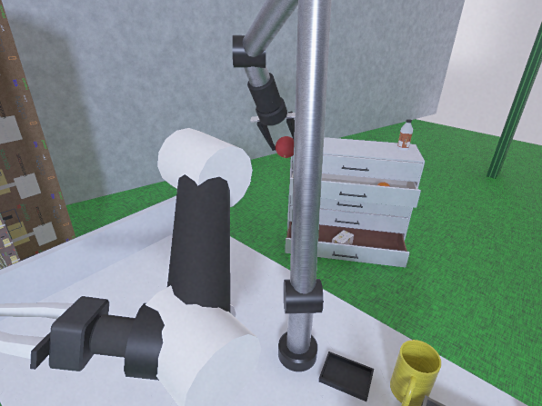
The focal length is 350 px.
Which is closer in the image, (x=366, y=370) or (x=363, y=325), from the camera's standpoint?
(x=366, y=370)

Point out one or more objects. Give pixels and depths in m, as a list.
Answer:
- tray (346, 376): 0.677 m
- mug (412, 378): 0.589 m

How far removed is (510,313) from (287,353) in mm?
1584

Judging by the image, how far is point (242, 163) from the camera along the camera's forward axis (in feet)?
1.816

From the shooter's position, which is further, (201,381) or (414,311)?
(414,311)

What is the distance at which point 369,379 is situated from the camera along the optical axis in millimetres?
671

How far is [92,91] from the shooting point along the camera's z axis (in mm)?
2336

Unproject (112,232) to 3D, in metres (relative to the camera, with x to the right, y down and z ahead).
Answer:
(-0.419, 0.078, 0.922)

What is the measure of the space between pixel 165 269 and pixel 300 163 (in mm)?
573

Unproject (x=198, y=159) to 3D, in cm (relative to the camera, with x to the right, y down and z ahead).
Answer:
(-10.7, -6.5, 51.1)

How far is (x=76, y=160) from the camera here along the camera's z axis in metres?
2.464

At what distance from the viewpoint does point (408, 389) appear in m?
0.578

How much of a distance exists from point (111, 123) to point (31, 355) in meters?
2.430

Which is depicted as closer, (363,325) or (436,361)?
(436,361)

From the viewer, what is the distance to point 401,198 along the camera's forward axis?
6.189ft

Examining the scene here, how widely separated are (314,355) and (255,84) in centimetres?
57.0

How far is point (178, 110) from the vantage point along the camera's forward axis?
8.977ft

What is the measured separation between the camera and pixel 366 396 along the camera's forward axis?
634 millimetres
